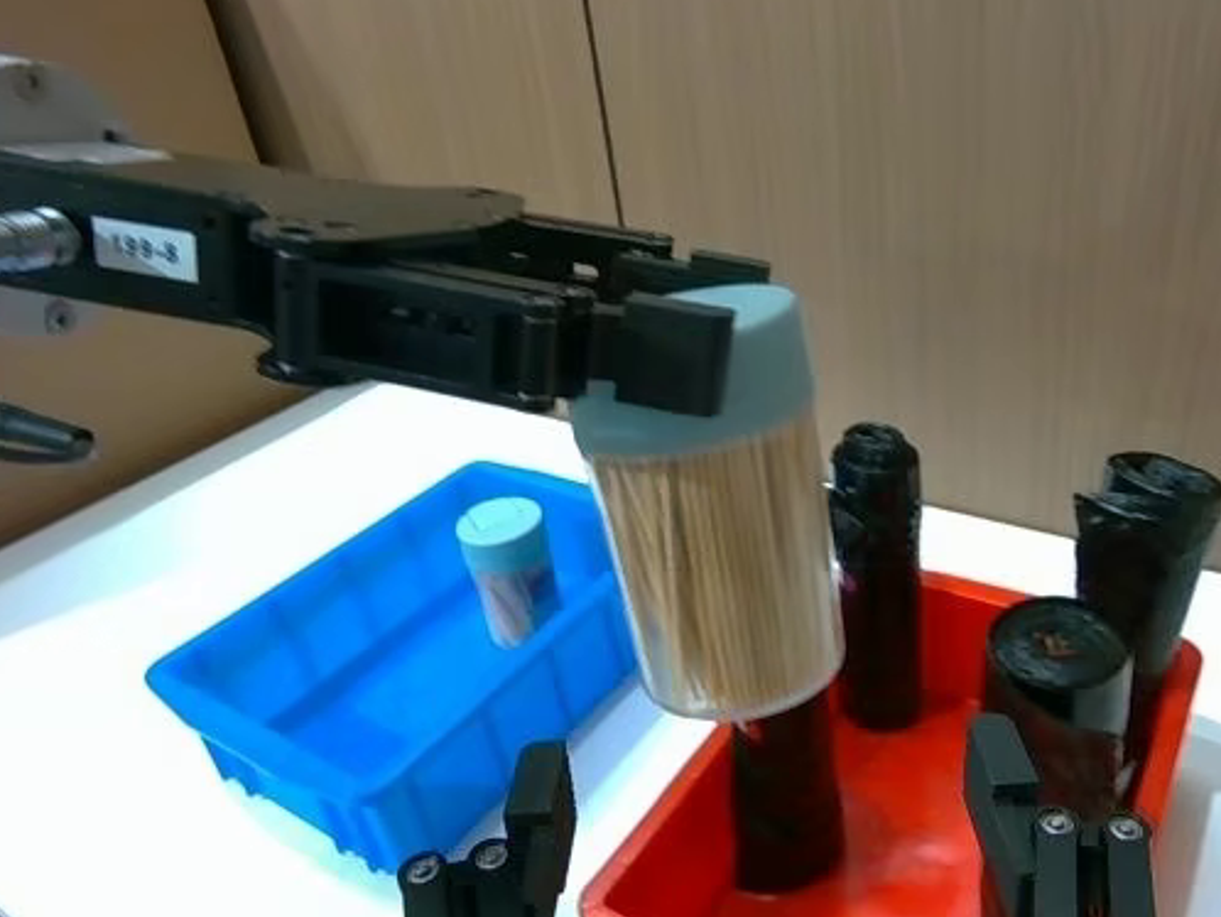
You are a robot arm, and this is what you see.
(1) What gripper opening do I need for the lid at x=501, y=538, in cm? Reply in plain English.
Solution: Measured across, the lid at x=501, y=538 comes to 5 cm.
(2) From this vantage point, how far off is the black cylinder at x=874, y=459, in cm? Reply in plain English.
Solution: Along the camera's viewing axis, the black cylinder at x=874, y=459 is 43 cm out.
